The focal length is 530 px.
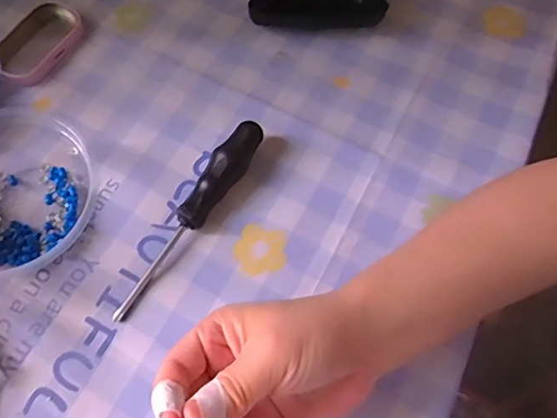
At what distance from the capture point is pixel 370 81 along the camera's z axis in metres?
0.42

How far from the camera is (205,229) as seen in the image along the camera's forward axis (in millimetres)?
363

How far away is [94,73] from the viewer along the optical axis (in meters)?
0.41

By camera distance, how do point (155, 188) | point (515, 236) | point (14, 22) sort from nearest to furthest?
1. point (515, 236)
2. point (155, 188)
3. point (14, 22)

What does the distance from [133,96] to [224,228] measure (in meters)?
0.13

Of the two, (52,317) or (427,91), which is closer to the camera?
(52,317)

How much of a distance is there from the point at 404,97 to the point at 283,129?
0.326ft

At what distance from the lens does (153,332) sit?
0.33 m

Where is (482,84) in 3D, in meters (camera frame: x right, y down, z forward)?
(0.161, -0.099, 0.426)

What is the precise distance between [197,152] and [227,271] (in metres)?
0.09

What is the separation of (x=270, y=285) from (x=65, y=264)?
0.452 feet

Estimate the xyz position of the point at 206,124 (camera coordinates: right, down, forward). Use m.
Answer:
(-0.055, -0.064, 0.393)

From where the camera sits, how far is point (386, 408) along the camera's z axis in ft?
1.08

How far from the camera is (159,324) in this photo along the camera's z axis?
13.15 inches

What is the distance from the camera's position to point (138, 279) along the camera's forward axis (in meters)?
0.34

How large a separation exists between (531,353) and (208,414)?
1.862 ft

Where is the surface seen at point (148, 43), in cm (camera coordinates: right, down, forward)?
(-10.8, -13.7, 42.1)

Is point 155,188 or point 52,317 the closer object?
point 52,317

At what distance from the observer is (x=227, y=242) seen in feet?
1.18

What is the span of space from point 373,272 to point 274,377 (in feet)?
0.26

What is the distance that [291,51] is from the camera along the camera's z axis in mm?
424

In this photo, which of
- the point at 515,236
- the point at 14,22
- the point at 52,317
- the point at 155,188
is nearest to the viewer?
the point at 515,236
